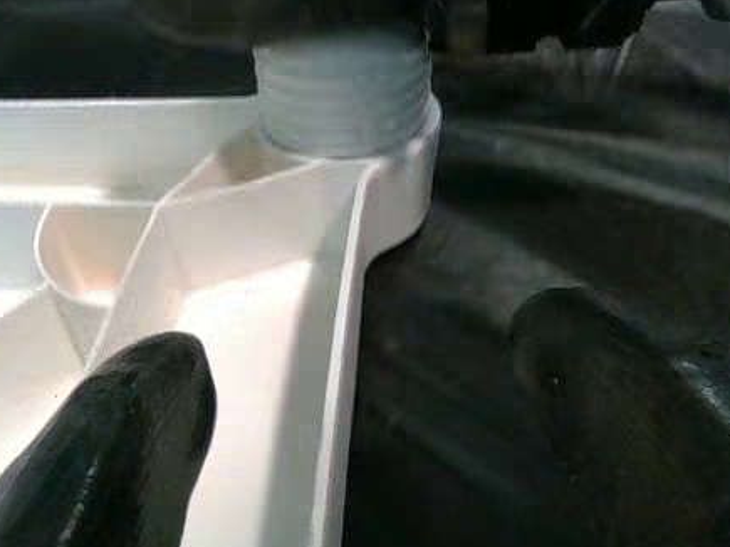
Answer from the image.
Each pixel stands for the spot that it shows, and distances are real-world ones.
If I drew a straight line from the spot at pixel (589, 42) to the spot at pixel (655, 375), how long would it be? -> 105 millimetres
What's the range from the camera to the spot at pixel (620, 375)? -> 79 millimetres
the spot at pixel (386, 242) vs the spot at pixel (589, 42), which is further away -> The spot at pixel (386, 242)
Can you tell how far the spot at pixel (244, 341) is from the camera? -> 170 millimetres
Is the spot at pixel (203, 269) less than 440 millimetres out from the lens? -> Yes
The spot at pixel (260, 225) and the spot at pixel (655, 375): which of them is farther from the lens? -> The spot at pixel (260, 225)
